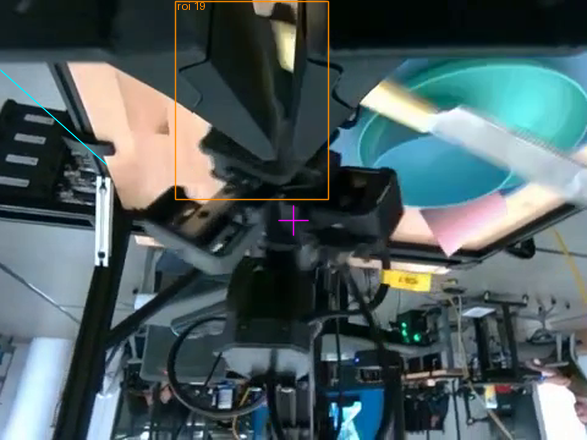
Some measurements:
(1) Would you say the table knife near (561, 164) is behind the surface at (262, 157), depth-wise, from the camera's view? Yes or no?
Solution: yes
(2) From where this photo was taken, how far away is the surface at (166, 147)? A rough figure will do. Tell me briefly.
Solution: Roughly 56 cm.
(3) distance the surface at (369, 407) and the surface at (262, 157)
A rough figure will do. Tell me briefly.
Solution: Somewhere around 134 cm.
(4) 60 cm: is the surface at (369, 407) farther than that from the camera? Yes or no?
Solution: yes
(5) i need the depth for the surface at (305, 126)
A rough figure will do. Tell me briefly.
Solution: I'd estimate 8 cm.
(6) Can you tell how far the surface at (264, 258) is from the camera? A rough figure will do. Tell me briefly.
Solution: The surface at (264, 258) sits about 30 cm away.
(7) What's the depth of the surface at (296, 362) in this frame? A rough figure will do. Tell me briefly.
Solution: I'd estimate 28 cm.
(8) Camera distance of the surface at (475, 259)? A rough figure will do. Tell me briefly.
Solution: Its depth is about 87 cm.
